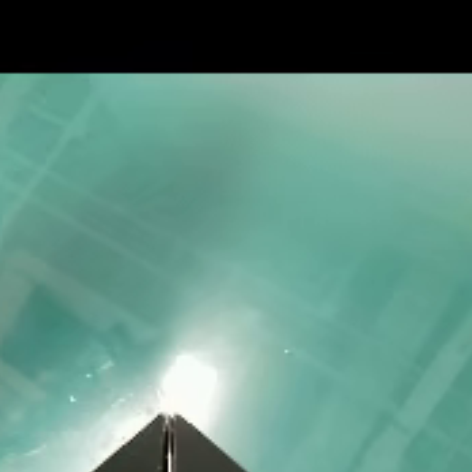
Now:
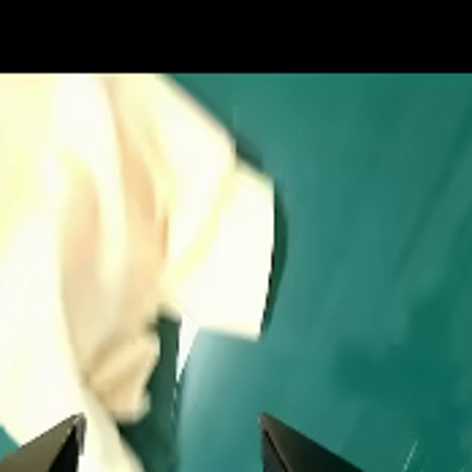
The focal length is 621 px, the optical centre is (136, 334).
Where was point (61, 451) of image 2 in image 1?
on the gripper
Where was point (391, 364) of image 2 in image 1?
out of view
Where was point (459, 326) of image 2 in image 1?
out of view
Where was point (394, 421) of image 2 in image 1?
out of view
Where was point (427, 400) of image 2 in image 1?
out of view
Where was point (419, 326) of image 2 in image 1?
out of view
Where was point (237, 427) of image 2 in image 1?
out of view
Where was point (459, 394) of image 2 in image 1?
out of view
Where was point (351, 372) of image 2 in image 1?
out of view
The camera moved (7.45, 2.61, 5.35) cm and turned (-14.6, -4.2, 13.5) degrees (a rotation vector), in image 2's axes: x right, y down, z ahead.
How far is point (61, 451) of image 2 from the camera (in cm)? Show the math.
Match in image 1: it moves with the camera, so can't triangulate
Depth ≈ 14.3 cm
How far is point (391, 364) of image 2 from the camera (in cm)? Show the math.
Match in image 1: out of view, so can't triangulate
Depth ≈ 35.5 cm
